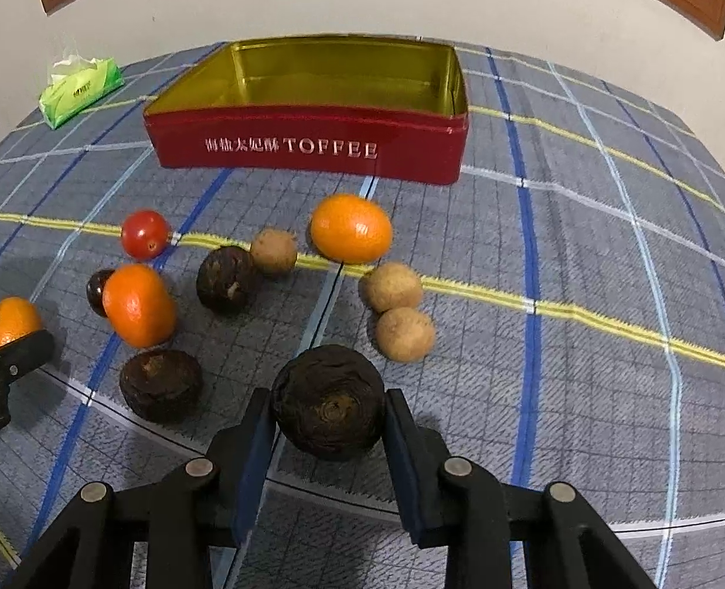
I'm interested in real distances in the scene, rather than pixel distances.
What distance separates pixel <160, 224> from pixel <252, 272>?
Answer: 0.078 metres.
What distance separates pixel <402, 544> from the camera?
Answer: 0.116 metres.
How far does pixel <160, 224> lie from the point of view of this shot?
Answer: 0.185 metres.
